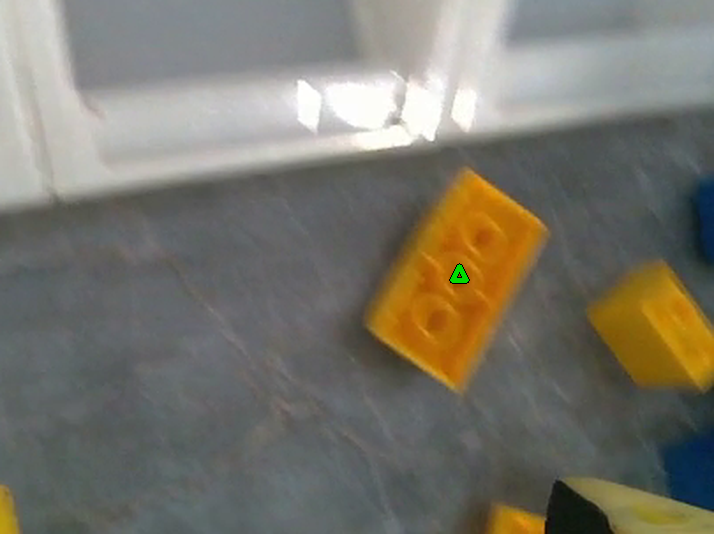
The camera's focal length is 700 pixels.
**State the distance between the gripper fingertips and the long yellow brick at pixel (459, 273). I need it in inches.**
5.8

